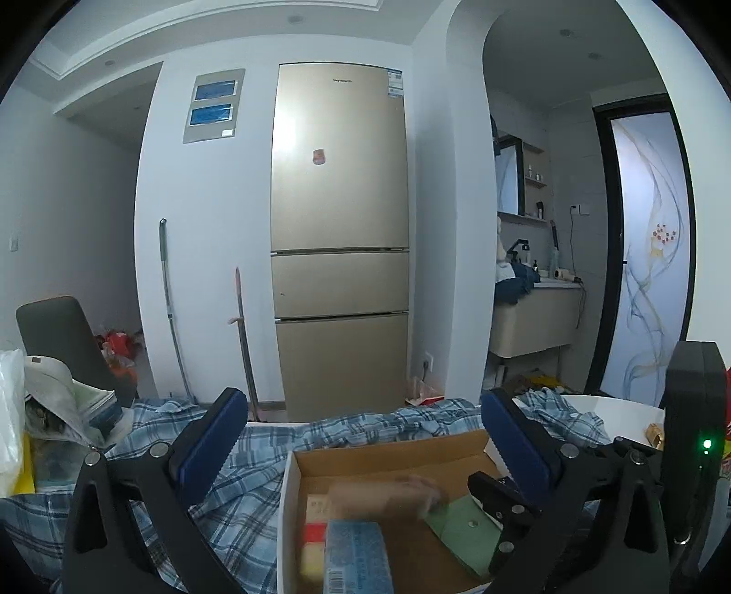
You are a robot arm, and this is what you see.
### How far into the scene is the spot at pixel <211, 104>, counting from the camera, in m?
about 1.145 m

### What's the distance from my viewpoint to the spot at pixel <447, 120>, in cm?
about 111.6 cm

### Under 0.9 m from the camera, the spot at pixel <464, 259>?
no

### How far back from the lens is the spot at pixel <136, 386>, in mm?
about 995 mm

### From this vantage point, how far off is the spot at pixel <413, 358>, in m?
about 1.756 m

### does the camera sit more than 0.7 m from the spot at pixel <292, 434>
no

